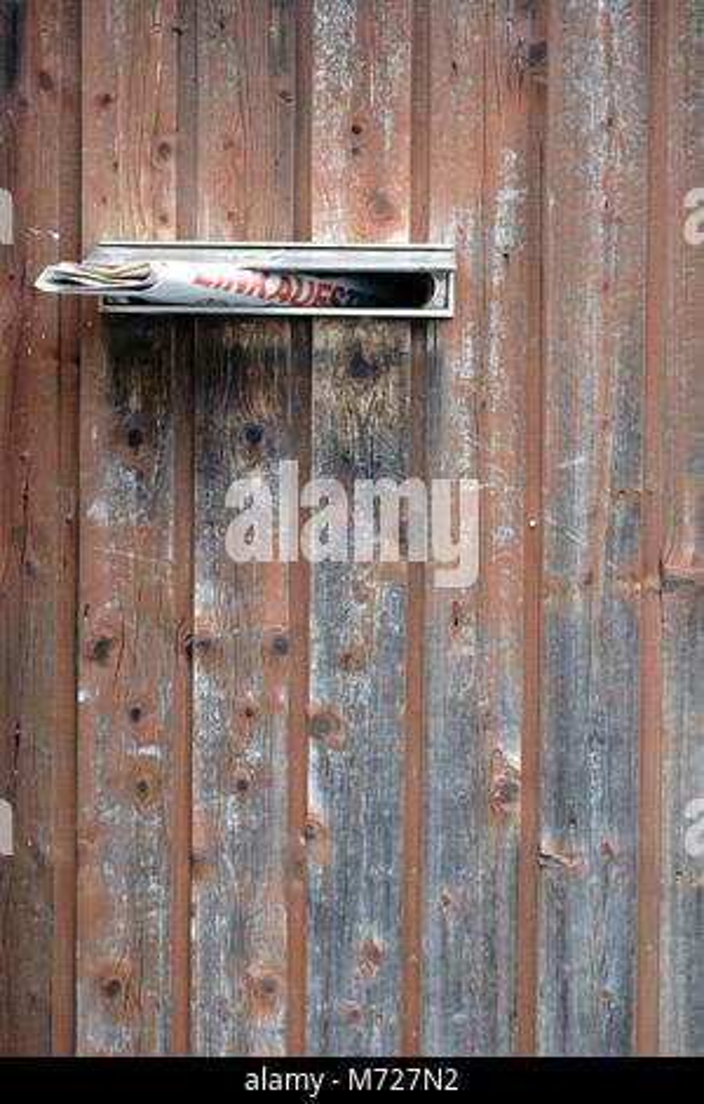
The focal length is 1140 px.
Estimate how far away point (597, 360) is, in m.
1.088
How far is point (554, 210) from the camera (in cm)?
108.4
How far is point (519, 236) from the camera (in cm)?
108.6
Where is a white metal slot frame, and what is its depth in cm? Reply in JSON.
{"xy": [292, 261], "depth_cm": 103.9}
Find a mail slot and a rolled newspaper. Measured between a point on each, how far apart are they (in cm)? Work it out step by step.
Mail slot: at (285, 280), depth ≈ 105.2 cm
Rolled newspaper: at (228, 285), depth ≈ 102.3 cm
Difference in the image plane ≈ 5.0 cm
Depth difference = 105.2 - 102.3 = 2.9 cm
Total distance = √(difference in the image plane² + depth difference²) = √(5.0² + 2.9²) = 5.8 cm
